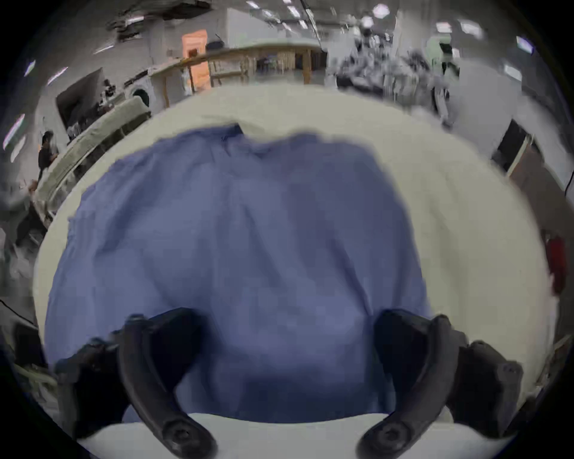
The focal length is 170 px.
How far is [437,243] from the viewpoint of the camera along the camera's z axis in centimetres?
14.7

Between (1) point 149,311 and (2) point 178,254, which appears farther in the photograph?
(2) point 178,254

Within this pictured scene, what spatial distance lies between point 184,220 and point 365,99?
77.6 cm

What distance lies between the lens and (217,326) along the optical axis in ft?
0.395

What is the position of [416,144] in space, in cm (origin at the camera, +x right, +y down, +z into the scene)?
(31.2, -20.8, 30.0)

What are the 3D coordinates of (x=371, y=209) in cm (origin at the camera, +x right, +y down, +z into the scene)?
(9.9, -2.4, 18.3)

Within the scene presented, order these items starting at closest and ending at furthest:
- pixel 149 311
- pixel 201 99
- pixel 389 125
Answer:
pixel 149 311, pixel 389 125, pixel 201 99

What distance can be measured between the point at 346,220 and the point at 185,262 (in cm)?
17.1

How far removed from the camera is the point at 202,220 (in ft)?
0.569

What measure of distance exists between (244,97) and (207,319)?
1.923 feet

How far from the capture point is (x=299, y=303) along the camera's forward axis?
5.26 inches

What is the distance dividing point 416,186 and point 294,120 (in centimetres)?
25.4

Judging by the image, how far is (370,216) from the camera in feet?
0.584

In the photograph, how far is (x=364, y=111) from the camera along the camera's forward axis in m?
0.389

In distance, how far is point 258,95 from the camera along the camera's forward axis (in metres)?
0.433

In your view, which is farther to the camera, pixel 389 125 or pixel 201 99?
pixel 201 99

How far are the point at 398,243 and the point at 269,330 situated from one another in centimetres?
15.8

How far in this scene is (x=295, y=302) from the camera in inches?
5.28

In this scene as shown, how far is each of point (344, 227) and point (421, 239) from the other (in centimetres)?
9.2

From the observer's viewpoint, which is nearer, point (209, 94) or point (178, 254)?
point (178, 254)

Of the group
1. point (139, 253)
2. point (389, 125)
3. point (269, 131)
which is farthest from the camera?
point (389, 125)

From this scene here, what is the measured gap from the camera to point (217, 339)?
11.5 centimetres

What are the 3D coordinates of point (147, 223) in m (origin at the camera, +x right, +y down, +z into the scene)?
(-0.179, -0.009, 0.169)
